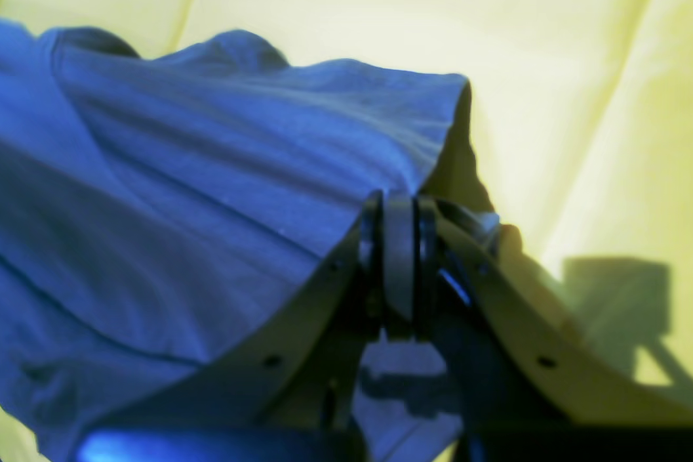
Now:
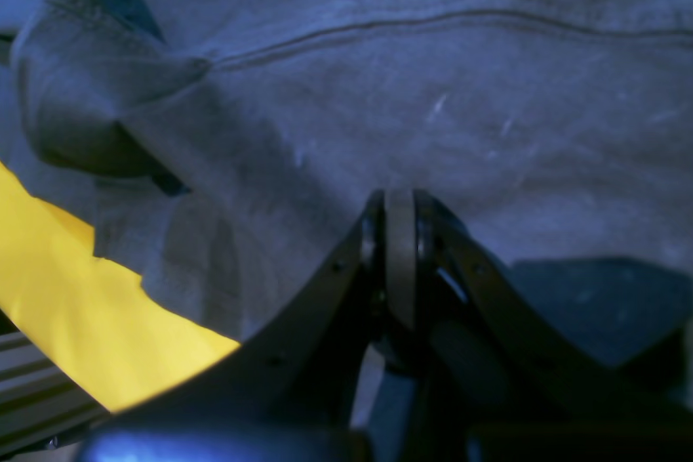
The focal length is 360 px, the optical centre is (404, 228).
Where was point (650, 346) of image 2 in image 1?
out of view
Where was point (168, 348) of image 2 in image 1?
out of view
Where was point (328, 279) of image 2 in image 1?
on the gripper
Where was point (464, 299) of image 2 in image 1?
on the gripper
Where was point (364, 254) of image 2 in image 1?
on the gripper
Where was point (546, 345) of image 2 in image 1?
on the gripper
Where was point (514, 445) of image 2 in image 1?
on the gripper
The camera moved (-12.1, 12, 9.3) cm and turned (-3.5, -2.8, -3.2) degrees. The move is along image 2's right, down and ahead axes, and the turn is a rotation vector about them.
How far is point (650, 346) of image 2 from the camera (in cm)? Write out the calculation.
Same point in image 1: out of view, so can't triangulate
Depth by eye: about 10.6 cm
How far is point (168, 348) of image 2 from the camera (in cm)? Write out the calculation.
Same point in image 1: out of view, so can't triangulate
Depth by eye: about 16.2 cm
